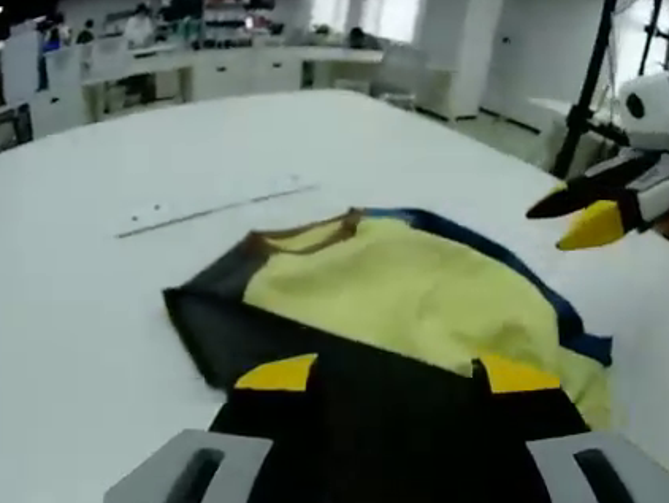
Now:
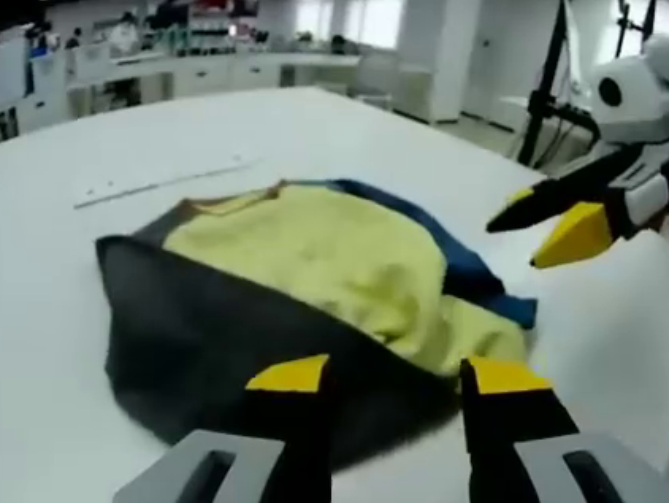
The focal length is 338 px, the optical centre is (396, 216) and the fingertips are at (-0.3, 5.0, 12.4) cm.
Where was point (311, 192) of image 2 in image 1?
[390, 228]
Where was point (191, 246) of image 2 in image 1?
[278, 296]
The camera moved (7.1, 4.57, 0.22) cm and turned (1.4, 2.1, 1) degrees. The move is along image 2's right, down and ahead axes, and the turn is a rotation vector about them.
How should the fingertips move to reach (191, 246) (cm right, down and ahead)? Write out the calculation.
Match in image 1: (278, 296)
Lens distortion: too large to triangulate
Depth by eye ≈ 24.9 cm
Right of the camera ≈ -17.5 cm
Down from the camera ≈ 2.6 cm
From the fingertips = (right, down, depth) - fingertips = (-17.5, 2.6, 24.9) - (-0.3, 5.0, 12.4) = (-17.2, -2.4, 12.5) cm
Between the fingers? no
